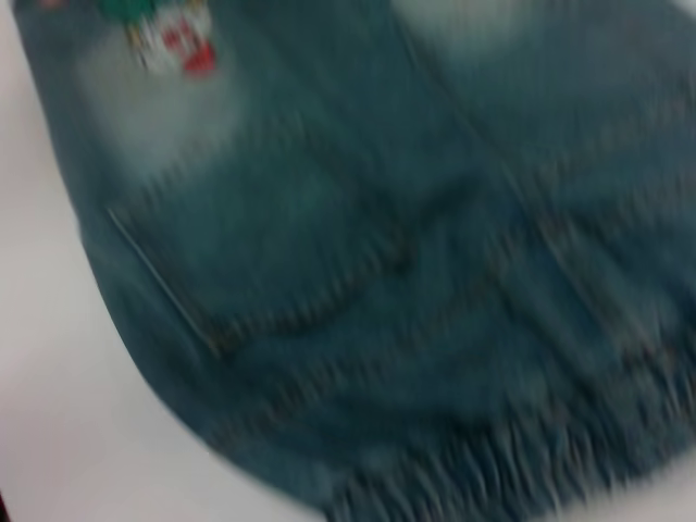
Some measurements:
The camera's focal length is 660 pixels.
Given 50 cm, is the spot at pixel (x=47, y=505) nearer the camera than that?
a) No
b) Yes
b
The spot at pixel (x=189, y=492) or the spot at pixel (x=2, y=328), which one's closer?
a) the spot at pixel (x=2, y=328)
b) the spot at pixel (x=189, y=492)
b
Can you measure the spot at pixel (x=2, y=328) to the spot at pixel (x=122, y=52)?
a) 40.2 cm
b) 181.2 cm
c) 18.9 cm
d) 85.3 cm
c
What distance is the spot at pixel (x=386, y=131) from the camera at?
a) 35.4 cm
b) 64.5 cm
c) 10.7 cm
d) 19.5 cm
a
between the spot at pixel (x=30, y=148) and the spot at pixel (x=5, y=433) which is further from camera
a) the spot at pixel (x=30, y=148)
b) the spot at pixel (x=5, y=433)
a
